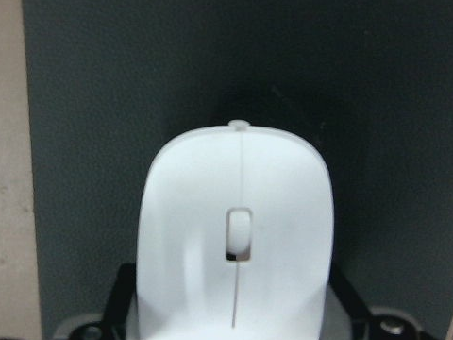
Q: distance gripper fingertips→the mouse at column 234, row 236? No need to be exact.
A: 0.04 m
